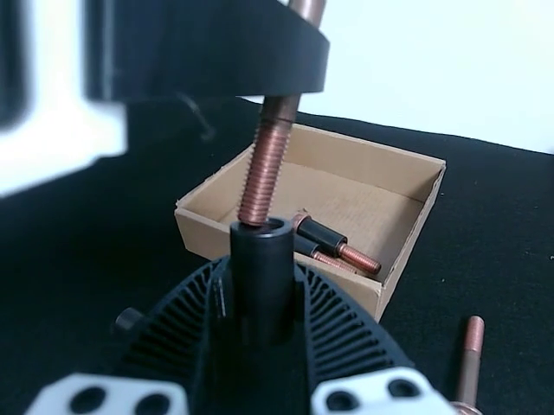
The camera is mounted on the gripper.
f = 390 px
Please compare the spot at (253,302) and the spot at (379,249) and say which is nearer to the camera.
The spot at (253,302)
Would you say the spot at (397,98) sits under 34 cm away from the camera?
Nope
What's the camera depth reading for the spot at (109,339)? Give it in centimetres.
25.6 cm
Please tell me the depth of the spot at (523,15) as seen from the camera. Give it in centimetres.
34.7 cm
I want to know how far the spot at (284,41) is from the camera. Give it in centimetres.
7.7 cm
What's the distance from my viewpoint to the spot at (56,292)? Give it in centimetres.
29.0 cm
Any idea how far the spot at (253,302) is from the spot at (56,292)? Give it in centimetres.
23.5 cm
